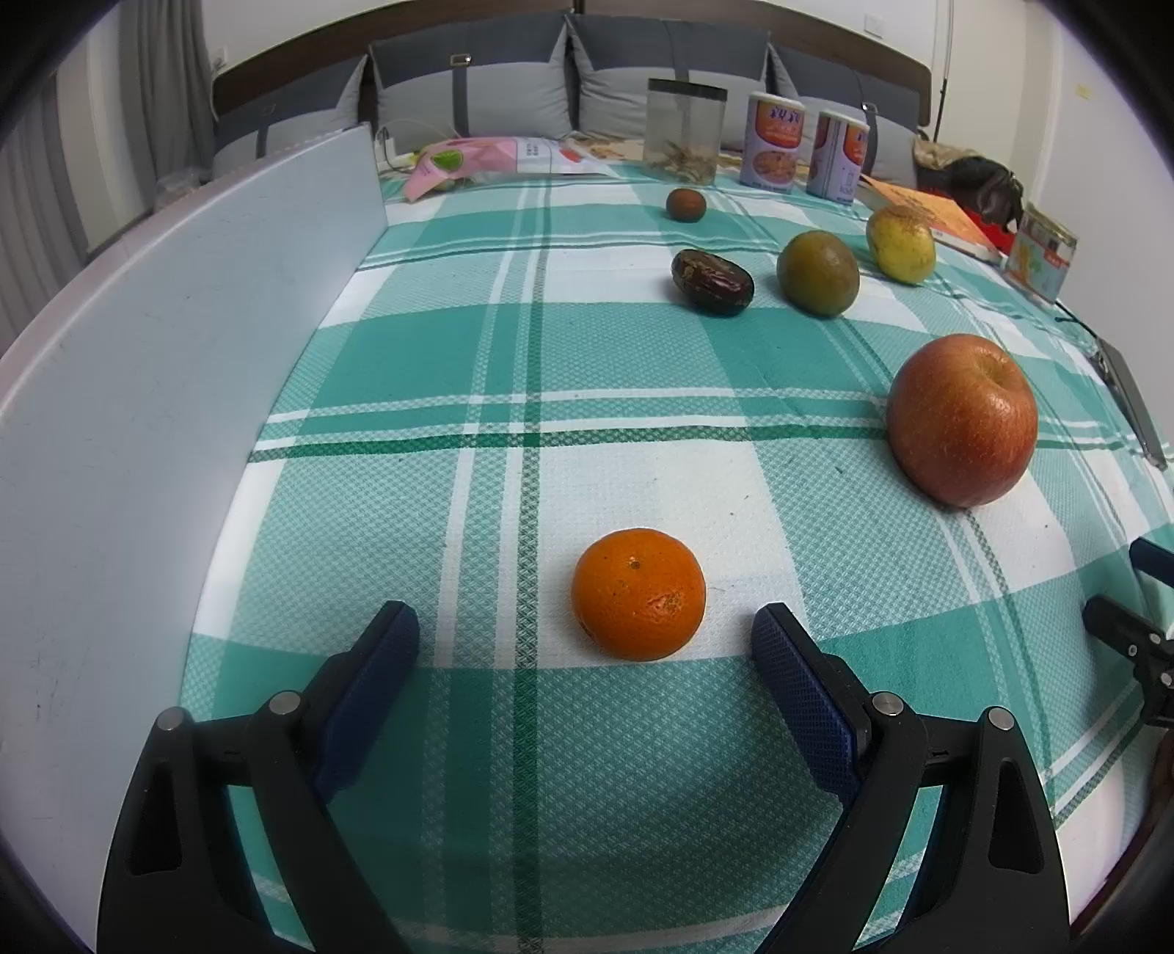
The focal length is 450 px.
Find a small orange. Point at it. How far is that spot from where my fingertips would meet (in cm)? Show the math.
Where the fingertips would meet: pixel (579, 604), depth ≈ 13.1 cm
Small orange: pixel (637, 588), depth ≈ 9.9 cm
Forward = object depth - fingertip depth = 9.9 - 13.1 = -3.2 cm
Right of the fingertips ≈ 1.3 cm
Down from the fingertips ≈ -1.2 cm
Total distance = √(forward² + right² + down²) = √((-3.2)² + 1.3² + (-1.2)²) = 3.7 cm
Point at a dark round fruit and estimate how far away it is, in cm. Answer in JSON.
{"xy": [719, 286], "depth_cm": 19.6}
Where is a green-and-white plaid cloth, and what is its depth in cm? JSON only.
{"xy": [511, 389], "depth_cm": 17.5}
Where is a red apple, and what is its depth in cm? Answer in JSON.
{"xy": [963, 419], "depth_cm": 11.1}
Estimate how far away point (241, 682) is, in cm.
9.9
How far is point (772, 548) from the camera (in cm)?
12.9
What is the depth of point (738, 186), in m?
0.400
